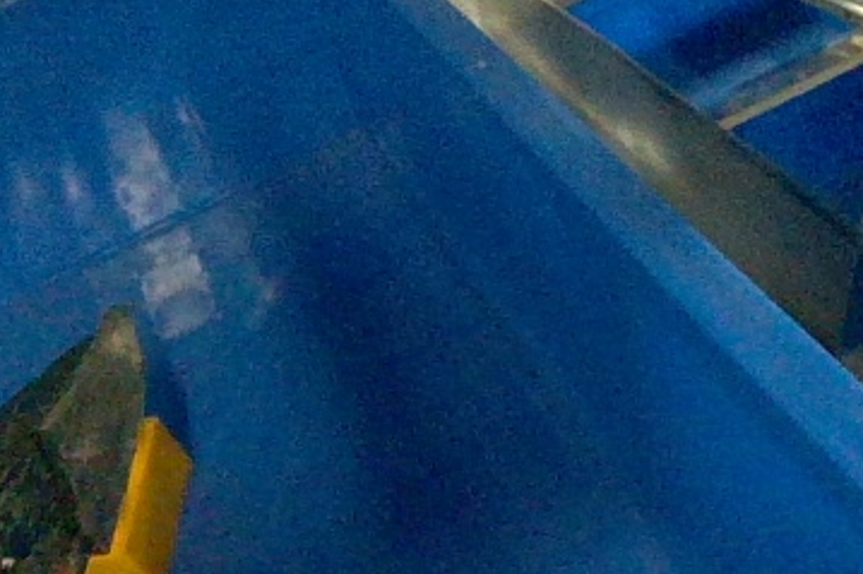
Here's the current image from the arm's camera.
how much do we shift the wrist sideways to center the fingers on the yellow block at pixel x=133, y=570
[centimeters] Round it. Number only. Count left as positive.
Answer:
13
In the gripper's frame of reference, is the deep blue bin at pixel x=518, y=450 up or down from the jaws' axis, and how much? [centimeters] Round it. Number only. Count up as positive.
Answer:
-25
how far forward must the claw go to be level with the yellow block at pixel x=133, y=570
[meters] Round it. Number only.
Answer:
0.17
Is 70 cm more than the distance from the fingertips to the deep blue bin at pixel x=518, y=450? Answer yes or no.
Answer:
yes
